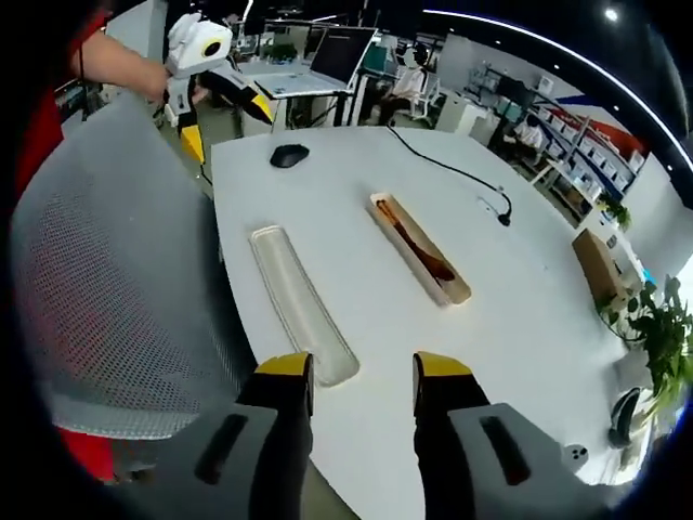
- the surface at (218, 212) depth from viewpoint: 13.4 inches.
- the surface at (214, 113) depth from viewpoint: 103.3 inches.
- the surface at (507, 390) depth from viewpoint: 9.2 inches.
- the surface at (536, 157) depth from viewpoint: 114.5 inches.
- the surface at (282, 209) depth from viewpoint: 14.7 inches.
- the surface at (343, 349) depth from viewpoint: 9.7 inches.
